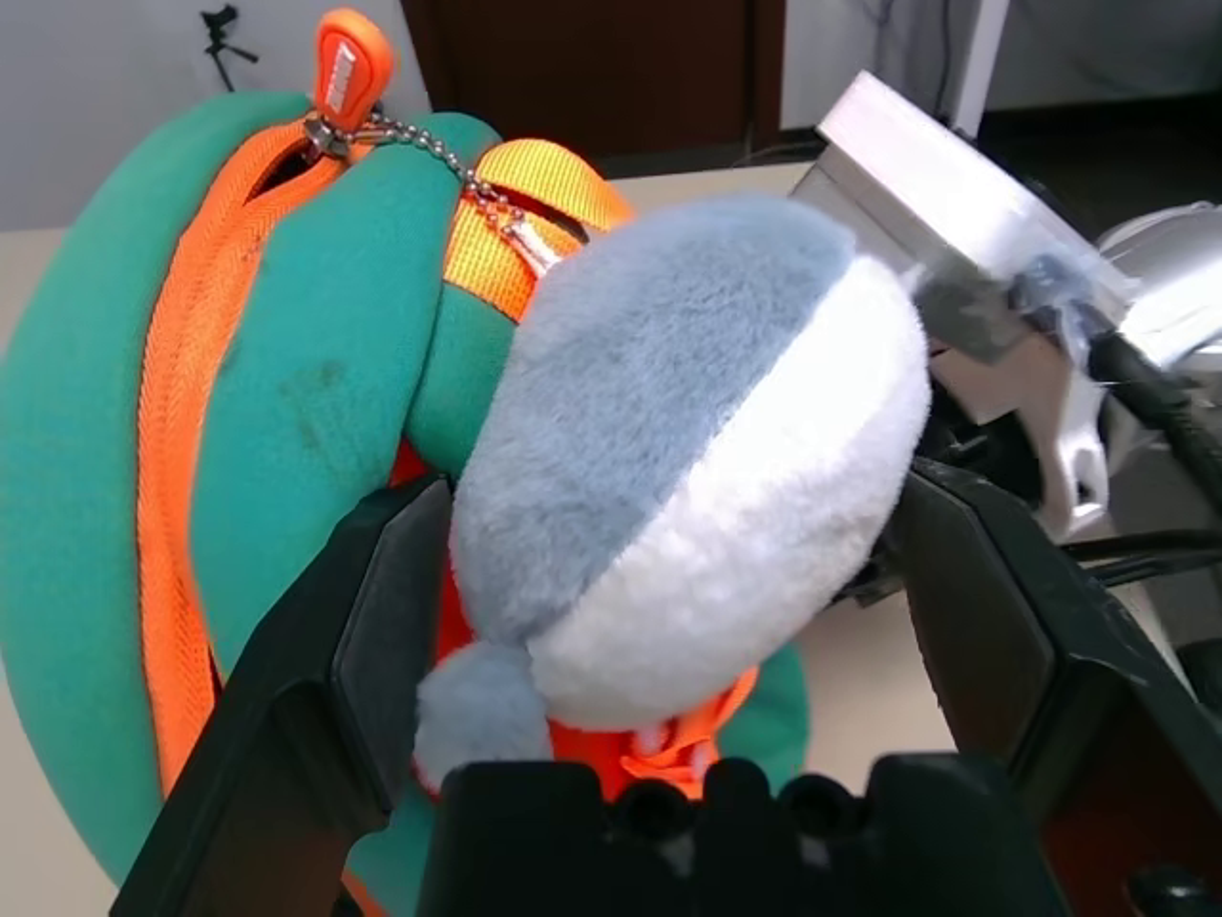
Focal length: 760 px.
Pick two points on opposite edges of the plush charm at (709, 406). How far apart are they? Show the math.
Actual size ≈ 8.2 cm
Endpoints: (587, 730), (788, 199)
Apparent size = √((788 − 587)² + (730 − 199)²) = 568 px
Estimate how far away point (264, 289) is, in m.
0.12
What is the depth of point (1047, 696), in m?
0.07
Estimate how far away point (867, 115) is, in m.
0.14
